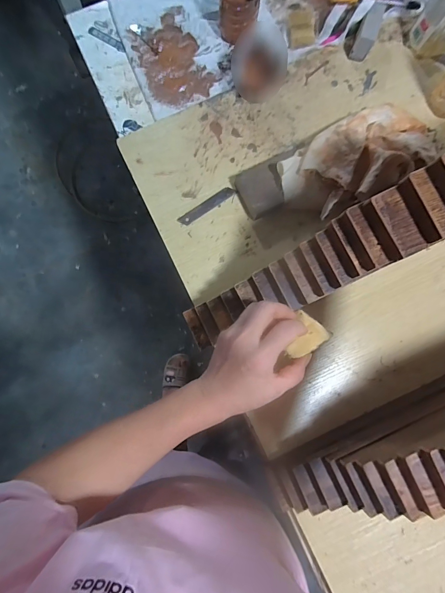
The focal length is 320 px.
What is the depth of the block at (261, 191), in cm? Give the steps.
Opposite edges: (251, 167), (271, 211)
Physical span ~ 7.3 cm
Span in pixels = sqrt((271 - 251)**2 + (211 - 167)**2) = 48 px
Distance from the camera = focal length * physical span / span in pixels = 320 * 7.3 / 48 = 48.7 cm
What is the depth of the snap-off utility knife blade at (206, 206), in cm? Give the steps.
Opposite edges: (180, 224), (234, 189)
Physical span ~ 9.8 cm
Span in pixels = sqrt((234 - 180)**2 + (224 - 189)**2) = 64 px
Distance from the camera = focal length * physical span / span in pixels = 320 * 9.8 / 64 = 49.0 cm
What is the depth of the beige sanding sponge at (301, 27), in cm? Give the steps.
Opposite edges: (301, 10), (301, 48)
Physical span ~ 6.3 cm
Span in pixels = 48 - 10 = 38 px
Distance from the camera = focal length * physical span / span in pixels = 320 * 6.3 / 38 = 53.1 cm
